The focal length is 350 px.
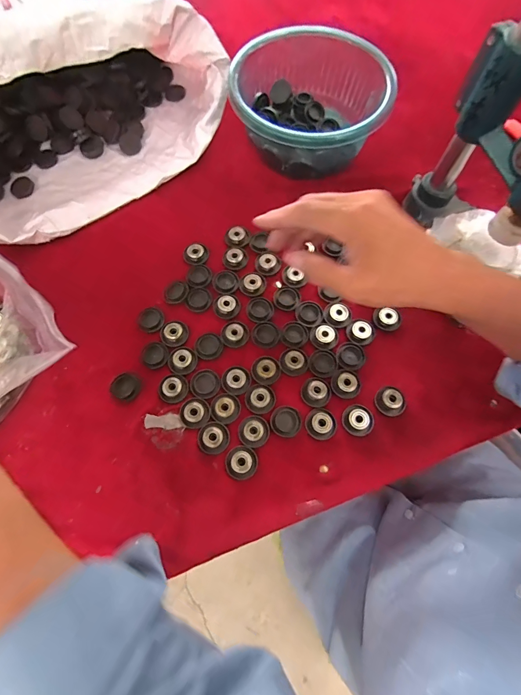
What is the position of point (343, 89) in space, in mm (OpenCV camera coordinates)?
(125, -390, 529)

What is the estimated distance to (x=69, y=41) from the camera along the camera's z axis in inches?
14.59

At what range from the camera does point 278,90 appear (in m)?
0.53

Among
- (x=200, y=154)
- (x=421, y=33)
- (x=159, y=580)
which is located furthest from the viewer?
(x=421, y=33)

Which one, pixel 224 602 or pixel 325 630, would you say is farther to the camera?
pixel 224 602

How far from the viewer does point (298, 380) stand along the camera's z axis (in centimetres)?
39.9

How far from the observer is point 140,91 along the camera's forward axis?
55.1cm

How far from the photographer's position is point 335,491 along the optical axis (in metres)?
0.36

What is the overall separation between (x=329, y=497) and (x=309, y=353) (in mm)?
157

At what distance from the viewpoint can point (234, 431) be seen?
37.9 cm

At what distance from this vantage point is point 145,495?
36.0 cm

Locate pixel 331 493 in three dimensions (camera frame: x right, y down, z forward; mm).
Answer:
(73, 151, 364)

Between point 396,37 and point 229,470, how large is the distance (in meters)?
0.76

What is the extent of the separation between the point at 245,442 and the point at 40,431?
0.753ft

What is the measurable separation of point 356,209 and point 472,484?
444 millimetres

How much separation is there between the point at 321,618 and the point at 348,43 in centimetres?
76.9

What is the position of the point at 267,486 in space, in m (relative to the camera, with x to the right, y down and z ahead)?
(0.007, 0.147, 0.366)

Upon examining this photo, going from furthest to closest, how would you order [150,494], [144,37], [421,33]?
[421,33] > [144,37] > [150,494]

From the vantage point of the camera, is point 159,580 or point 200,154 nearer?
point 159,580

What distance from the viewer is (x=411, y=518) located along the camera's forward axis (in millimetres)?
415

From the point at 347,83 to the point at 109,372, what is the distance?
0.53 m

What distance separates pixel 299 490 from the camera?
36.6 cm

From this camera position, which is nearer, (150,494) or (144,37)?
(150,494)
